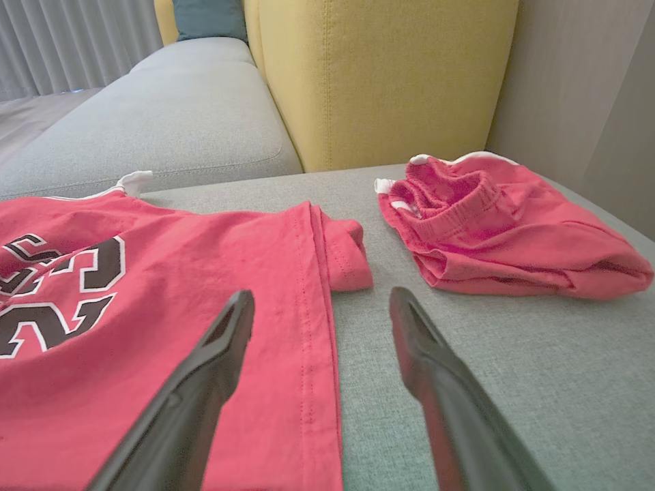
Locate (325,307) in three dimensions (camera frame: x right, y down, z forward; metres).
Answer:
(-0.002, 0.038, 0.203)

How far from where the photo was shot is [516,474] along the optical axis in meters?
0.05

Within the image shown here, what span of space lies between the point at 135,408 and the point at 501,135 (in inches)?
24.88

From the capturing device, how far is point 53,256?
0.24 meters

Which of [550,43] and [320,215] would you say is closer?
[320,215]

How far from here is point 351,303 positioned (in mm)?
226

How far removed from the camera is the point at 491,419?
64mm

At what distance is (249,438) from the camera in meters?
0.15

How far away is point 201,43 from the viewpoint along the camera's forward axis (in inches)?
80.18

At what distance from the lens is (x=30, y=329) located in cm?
19.7

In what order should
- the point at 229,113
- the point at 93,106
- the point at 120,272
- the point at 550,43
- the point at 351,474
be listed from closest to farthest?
the point at 351,474 → the point at 120,272 → the point at 550,43 → the point at 229,113 → the point at 93,106

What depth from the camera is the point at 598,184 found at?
473 mm

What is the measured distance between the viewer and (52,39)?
2.85 m

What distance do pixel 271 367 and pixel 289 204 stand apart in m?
0.20

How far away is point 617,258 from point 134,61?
3861mm

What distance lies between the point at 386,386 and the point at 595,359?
128 mm

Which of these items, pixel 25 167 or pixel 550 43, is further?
pixel 25 167

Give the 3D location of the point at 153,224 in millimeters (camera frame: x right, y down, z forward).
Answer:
(-127, -16, 242)

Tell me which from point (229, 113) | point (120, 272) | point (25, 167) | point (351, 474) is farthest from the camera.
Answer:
point (229, 113)

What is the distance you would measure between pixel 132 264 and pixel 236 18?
2628 mm

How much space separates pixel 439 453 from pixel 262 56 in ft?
5.20

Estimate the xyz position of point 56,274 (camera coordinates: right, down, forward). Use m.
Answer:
(-0.182, 0.019, 0.216)

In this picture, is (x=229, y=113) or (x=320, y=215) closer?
(x=320, y=215)
